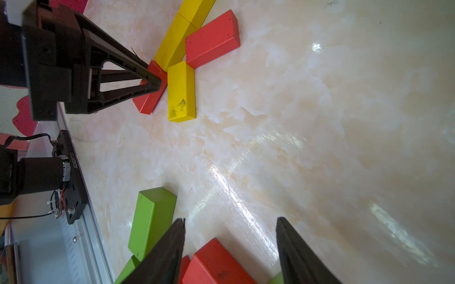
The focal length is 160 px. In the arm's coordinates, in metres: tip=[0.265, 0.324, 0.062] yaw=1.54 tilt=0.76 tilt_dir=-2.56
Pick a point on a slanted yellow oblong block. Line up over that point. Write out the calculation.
Slanted yellow oblong block: at (195, 9)
Where the gripper would land: (257, 206)
Gap right in the picture ≈ -0.064 m
Gap up in the picture ≈ 0.194 m
Picture right, in the arm's axes = (cos(yaw), sin(yaw)) = (cos(1.54), sin(1.54)) = (0.031, 1.000)
Picture up, in the arm's axes = (-sin(yaw), cos(yaw)) = (-1.000, 0.031)
Move = gap right × picture right + gap up × picture up = -0.064 × (0.031, 1.000) + 0.194 × (-1.000, 0.031) = (-0.196, -0.058) m
New position = tip + move = (0.265, 0.324) + (-0.196, -0.058) = (0.069, 0.266) m
Length of the move = √((-0.196)² + (-0.058)²) = 0.204 m
Lined up to begin with (within 0.02 m)? 0.204 ≥ 0.02, so no
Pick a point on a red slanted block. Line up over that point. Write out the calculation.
Red slanted block: at (146, 102)
Where the gripper would land: (257, 206)
Gap right in the picture ≈ -0.143 m
Gap up in the picture ≈ 0.107 m
Picture right, in the arm's axes = (cos(yaw), sin(yaw)) = (cos(1.54), sin(1.54)) = (0.031, 1.000)
Picture up, in the arm's axes = (-sin(yaw), cos(yaw)) = (-1.000, 0.031)
Move = gap right × picture right + gap up × picture up = -0.143 × (0.031, 1.000) + 0.107 × (-1.000, 0.031) = (-0.111, -0.140) m
New position = tip + move = (0.265, 0.324) + (-0.111, -0.140) = (0.154, 0.184) m
Length of the move = √((-0.111)² + (-0.140)²) = 0.179 m
Lined up to begin with (within 0.02 m)? 0.179 ≥ 0.02, so no
